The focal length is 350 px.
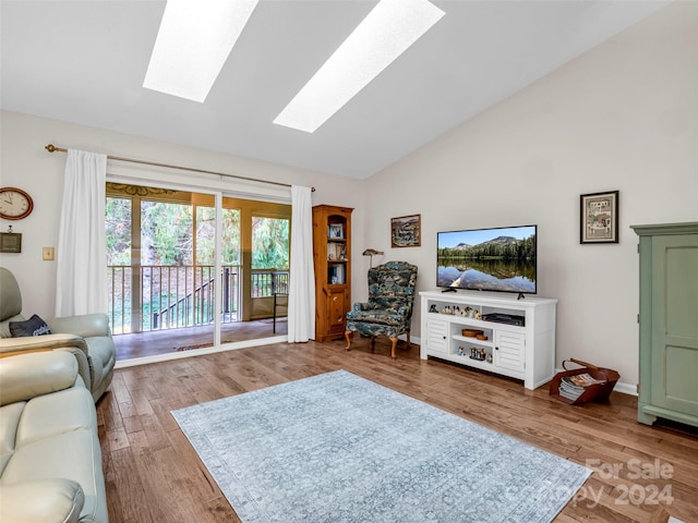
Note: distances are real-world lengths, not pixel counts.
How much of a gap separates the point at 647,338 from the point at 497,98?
263cm

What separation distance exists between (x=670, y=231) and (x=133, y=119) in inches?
173

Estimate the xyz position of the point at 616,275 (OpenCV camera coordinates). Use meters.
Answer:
(2.28, 0.12, 2.96)

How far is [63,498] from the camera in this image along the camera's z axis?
0.69m

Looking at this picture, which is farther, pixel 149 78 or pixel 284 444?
pixel 149 78

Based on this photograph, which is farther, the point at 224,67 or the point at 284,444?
the point at 224,67

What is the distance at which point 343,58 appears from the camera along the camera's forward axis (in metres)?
3.36

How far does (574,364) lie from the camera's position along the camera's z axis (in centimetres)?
322

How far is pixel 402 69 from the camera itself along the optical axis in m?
3.09

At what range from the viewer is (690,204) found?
2609 mm

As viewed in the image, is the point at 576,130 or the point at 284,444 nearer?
the point at 284,444

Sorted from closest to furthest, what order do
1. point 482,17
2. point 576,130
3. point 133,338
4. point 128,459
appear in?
point 128,459 → point 482,17 → point 576,130 → point 133,338

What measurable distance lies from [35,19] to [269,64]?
1.50 meters

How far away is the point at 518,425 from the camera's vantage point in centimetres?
235

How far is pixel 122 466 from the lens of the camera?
185cm

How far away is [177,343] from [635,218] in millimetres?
4781

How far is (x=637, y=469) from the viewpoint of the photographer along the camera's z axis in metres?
1.86

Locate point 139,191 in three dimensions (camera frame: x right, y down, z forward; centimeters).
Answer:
(-224, -75, 372)

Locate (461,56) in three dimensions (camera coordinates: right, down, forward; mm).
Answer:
(962, -1752, 2967)

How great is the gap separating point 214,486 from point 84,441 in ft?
2.36

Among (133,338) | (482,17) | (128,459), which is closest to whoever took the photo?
(128,459)

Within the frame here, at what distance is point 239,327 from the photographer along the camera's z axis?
4.67m

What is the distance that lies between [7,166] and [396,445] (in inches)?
151
